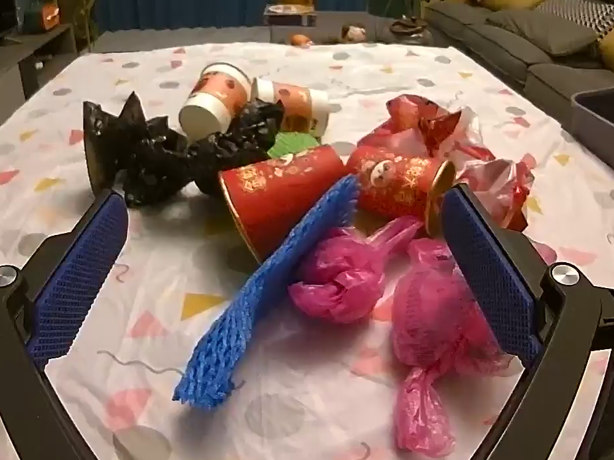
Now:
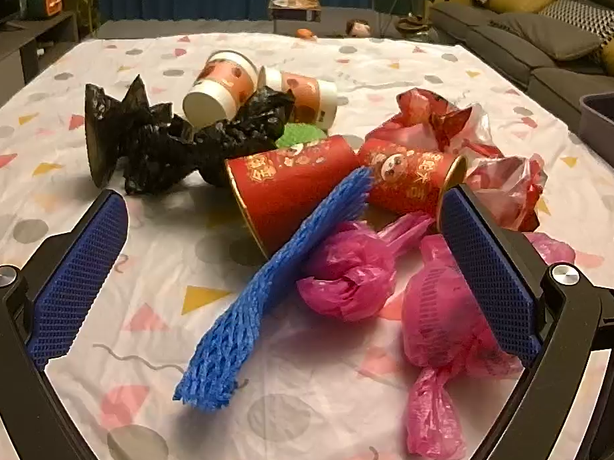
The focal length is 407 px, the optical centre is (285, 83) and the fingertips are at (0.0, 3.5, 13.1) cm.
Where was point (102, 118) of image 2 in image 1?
[100, 134]
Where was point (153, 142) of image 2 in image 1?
[150, 156]
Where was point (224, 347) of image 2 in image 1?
[219, 349]
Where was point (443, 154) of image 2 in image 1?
[431, 159]
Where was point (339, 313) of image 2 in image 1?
[330, 315]
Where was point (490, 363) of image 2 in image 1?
[477, 361]
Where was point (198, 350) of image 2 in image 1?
[195, 352]
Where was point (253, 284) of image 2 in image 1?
[245, 290]
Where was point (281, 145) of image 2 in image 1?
[273, 155]
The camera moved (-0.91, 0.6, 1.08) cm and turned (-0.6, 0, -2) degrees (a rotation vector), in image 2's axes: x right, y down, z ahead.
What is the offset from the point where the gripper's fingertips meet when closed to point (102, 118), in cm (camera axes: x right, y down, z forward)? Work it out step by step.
Same point in image 1: (100, 134)
Lens distortion: too large to triangulate
Depth ≈ 33.0 cm
Right of the camera ≈ -16.0 cm
Down from the camera ≈ 3.1 cm
From the fingertips = (right, down, depth) - fingertips = (-16.0, 3.1, 33.0) - (0.0, 3.5, 13.1) = (-16.0, -0.4, 19.9) cm
Between the fingers? no
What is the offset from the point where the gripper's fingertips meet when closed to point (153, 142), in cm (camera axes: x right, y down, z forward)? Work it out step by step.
Same point in image 1: (150, 156)
Lens distortion: small
Without the rotation = (150, 156) rotated by (0.6, 0, 2) degrees = (148, 147)
Shift in x = 148 - 153 = -5 px, too small to triangulate
Depth ≈ 31.9 cm
Right of the camera ≈ -10.8 cm
Down from the camera ≈ 4.8 cm
From the fingertips = (right, down, depth) - fingertips = (-10.8, 4.8, 31.9) - (0.0, 3.5, 13.1) = (-10.8, 1.3, 18.8) cm
Between the fingers? no
